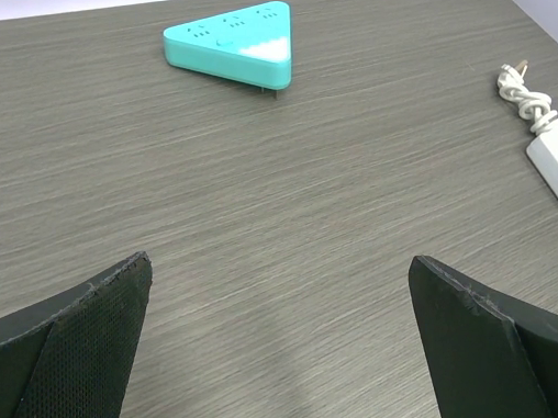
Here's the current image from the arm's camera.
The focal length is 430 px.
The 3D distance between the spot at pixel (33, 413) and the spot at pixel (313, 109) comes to 408 mm.
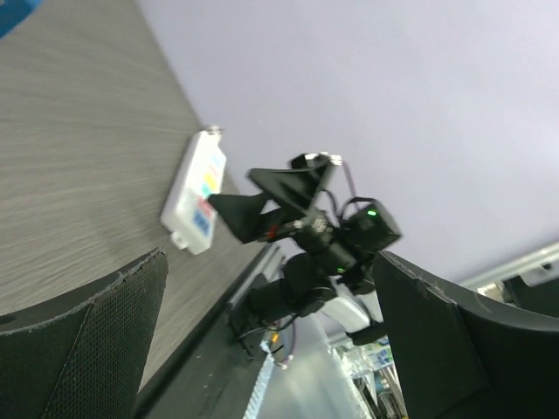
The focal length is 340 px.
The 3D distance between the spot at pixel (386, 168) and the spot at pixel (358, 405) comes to 592 mm.
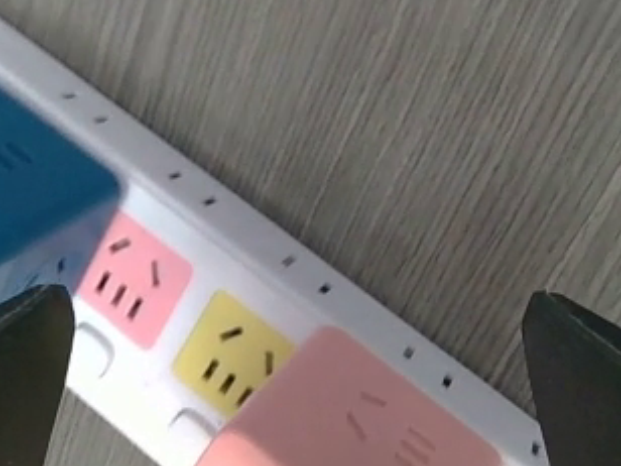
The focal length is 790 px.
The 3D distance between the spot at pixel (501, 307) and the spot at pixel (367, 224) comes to 45 mm.
